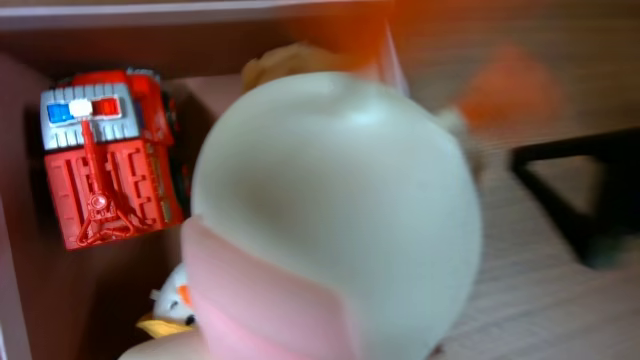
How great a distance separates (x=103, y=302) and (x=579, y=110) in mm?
438

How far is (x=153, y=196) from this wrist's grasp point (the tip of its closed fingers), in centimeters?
11.0

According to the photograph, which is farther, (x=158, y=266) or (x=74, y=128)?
(x=158, y=266)

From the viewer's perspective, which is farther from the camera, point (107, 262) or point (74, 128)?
point (107, 262)

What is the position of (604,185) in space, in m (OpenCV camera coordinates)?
(0.118, 0.002, 0.134)

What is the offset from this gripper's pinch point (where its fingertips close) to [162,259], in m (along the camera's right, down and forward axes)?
(-0.108, 0.020, 0.126)

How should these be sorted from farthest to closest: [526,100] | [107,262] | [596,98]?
[596,98], [526,100], [107,262]

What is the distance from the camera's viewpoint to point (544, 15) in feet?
1.007

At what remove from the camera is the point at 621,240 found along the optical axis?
14.1 centimetres

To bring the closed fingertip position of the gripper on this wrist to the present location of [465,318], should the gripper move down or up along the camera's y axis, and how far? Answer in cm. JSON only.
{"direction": "down", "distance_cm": 8.7}

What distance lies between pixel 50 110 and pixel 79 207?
4.7cm

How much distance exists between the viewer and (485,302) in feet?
0.942

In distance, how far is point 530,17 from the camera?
303mm

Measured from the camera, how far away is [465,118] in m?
0.284

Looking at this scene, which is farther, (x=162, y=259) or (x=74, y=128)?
(x=162, y=259)

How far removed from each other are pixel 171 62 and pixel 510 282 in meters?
0.326

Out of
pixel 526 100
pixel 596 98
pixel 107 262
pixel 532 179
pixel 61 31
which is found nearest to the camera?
pixel 61 31

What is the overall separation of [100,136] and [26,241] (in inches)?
2.24

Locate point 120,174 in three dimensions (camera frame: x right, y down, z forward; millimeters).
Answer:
(-98, -3, 158)

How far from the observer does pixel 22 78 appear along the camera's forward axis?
16.1 centimetres

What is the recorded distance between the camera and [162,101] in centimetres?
19.6

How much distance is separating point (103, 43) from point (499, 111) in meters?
0.302

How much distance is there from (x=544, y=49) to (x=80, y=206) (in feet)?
1.268

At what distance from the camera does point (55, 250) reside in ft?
0.548

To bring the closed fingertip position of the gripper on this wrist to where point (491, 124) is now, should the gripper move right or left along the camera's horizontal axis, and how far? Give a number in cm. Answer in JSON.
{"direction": "right", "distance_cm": 15.4}

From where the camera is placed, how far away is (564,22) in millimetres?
313

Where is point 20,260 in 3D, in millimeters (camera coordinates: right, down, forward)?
(-131, 35, 140)
